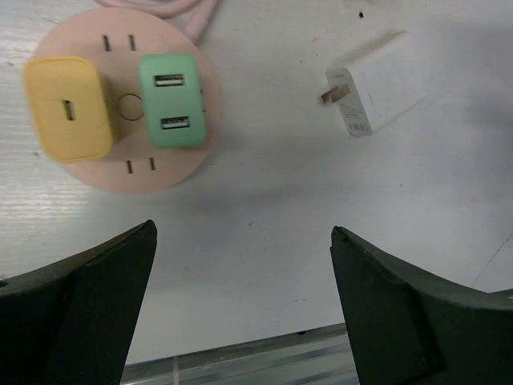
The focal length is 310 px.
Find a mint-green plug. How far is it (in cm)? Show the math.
Pixel: (170, 100)
Edges: (166, 54), (179, 147)
Apparent size = sqrt((179 - 166)^2 + (147 - 54)^2) = 94 px
True size: about 4.0 cm
Depth = focal length * true size / apparent size = 310 * 4.0 / 94 = 13.2 cm
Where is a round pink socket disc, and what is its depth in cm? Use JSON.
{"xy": [163, 172], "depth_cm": 18.8}
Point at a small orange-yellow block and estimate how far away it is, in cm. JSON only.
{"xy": [67, 107], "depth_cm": 12.9}
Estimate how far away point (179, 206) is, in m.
0.22
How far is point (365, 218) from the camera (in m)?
0.28
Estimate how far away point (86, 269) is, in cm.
9.0
